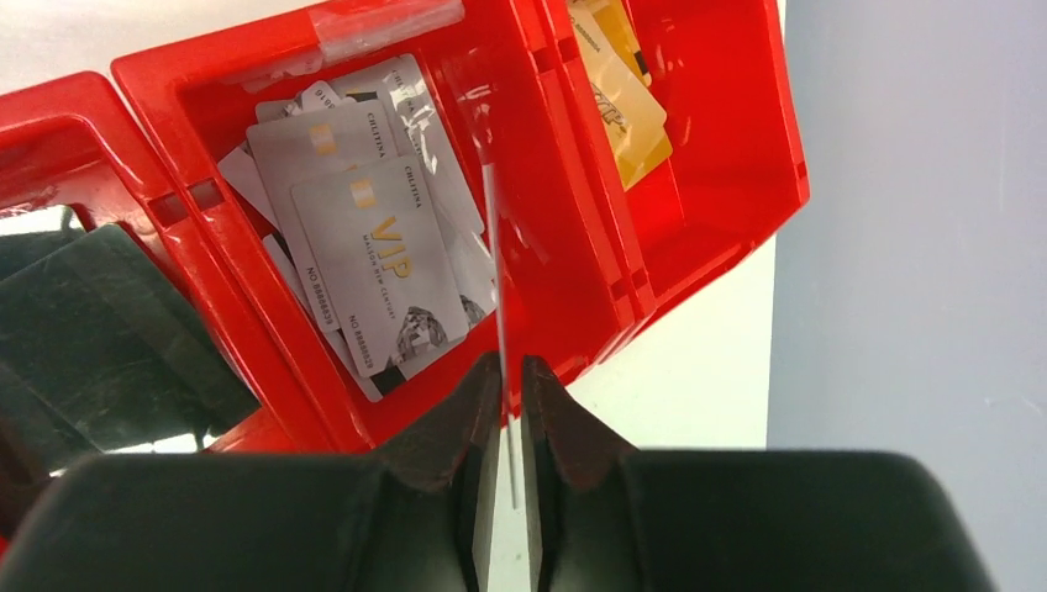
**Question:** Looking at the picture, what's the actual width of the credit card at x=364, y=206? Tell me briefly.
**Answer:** 2.0 in, roughly.

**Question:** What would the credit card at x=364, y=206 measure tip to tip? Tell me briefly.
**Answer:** That's around 3.3 in.

